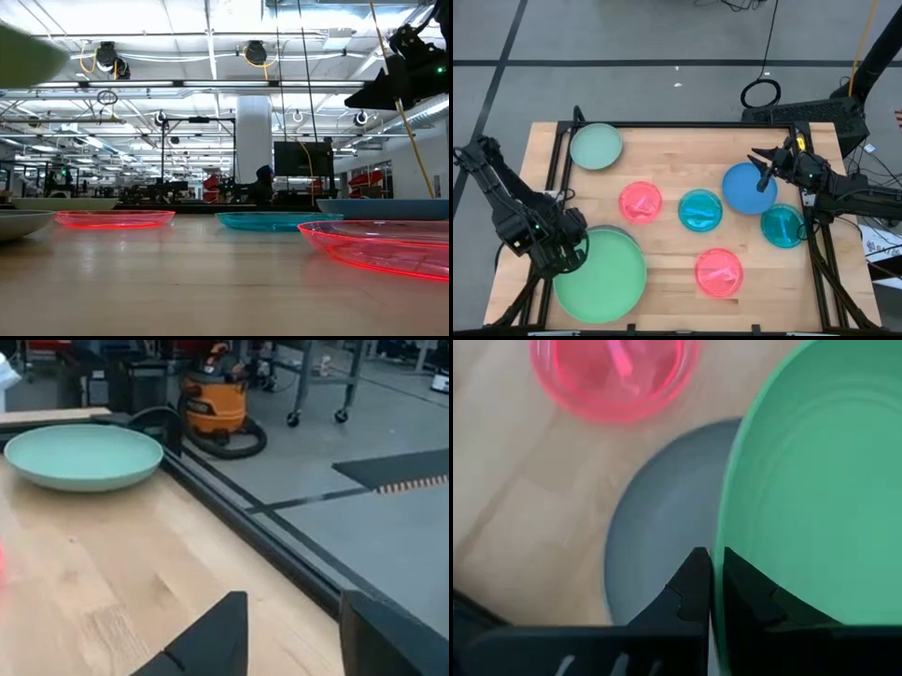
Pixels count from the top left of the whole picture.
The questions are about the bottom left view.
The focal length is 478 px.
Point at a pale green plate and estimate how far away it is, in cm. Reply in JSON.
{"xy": [84, 457], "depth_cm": 65.2}
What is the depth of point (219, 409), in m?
3.28
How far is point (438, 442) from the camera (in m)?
4.04
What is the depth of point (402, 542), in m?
2.42
